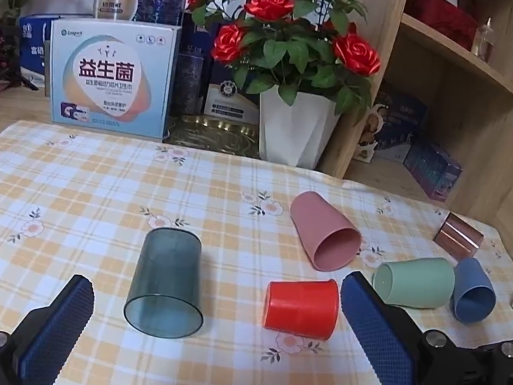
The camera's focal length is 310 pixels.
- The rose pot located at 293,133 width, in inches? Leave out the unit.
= 5.3
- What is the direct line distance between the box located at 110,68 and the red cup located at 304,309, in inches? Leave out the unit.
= 21.5
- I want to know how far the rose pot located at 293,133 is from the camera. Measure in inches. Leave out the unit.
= 21.1
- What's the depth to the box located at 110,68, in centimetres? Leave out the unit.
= 56.0
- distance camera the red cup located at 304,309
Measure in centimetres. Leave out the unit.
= 26.1
